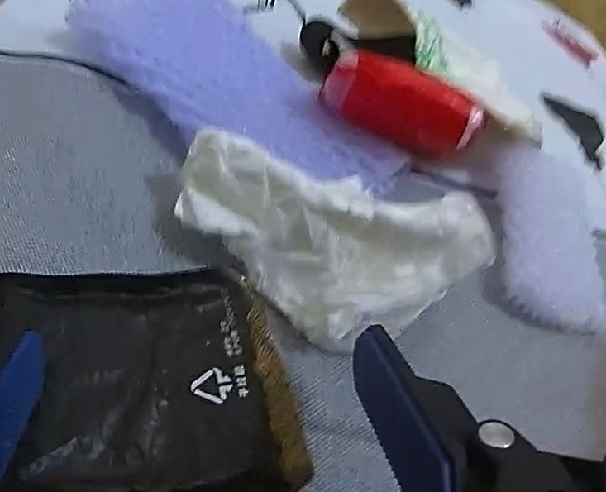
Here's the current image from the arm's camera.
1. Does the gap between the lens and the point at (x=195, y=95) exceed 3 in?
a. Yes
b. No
a
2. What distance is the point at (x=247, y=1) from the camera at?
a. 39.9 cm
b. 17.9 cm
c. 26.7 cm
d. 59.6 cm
c
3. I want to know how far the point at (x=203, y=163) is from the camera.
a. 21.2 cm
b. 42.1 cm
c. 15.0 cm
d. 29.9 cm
c
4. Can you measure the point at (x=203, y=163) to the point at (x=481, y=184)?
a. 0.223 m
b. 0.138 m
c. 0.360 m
b
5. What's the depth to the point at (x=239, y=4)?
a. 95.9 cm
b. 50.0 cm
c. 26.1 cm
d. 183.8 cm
c
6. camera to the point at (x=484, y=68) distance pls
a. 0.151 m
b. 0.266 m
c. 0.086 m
b
